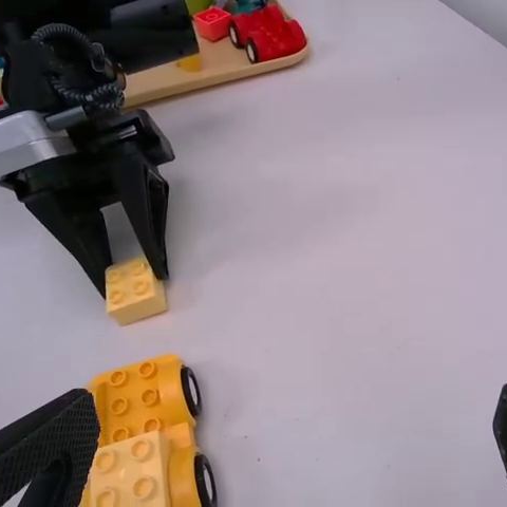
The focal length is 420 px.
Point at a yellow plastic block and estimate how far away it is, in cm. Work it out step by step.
Pixel: (134, 295)
Edge pixels: (123, 263), (142, 318)
Span in pixels = sqrt((142 - 123)^2 + (318 - 263)^2) = 58 px
Real span: about 3.9 cm
Depth = focal length * real span / span in pixels = 420 * 3.9 / 58 = 28.2 cm
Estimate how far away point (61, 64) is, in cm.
21.2
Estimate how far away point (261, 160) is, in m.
0.361
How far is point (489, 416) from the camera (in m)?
0.221
